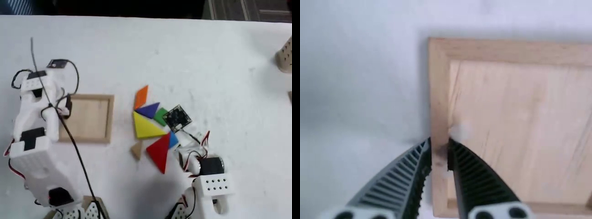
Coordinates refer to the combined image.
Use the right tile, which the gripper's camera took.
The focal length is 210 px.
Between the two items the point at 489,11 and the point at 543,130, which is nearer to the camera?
the point at 489,11

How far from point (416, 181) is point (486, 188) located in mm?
30

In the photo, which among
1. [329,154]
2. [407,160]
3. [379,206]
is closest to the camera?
[379,206]

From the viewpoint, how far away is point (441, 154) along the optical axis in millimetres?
115

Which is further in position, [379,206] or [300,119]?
[300,119]

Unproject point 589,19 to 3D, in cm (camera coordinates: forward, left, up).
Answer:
(8.8, -6.2, 3.9)

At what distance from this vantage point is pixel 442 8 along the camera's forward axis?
0.084m

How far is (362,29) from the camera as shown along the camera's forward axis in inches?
3.42

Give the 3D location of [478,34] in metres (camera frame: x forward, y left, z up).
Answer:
(0.089, -0.014, 0.033)

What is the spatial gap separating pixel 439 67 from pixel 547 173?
98mm

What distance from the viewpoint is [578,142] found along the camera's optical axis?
0.392 ft

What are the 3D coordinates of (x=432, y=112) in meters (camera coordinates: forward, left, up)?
(0.102, 0.006, -0.001)

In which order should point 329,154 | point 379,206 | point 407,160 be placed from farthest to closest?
point 329,154, point 407,160, point 379,206

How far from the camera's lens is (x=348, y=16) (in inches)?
3.32

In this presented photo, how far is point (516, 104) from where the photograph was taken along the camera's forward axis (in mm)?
106

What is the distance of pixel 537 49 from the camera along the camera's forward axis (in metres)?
0.090

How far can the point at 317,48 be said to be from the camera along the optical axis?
0.295 ft

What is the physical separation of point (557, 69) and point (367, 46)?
87 millimetres

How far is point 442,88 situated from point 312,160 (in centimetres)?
9.0

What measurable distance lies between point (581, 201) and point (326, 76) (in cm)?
17.6

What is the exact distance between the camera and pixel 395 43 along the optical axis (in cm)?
9.0

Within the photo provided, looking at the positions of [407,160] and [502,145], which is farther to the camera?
[502,145]

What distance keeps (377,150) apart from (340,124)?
2.4 centimetres
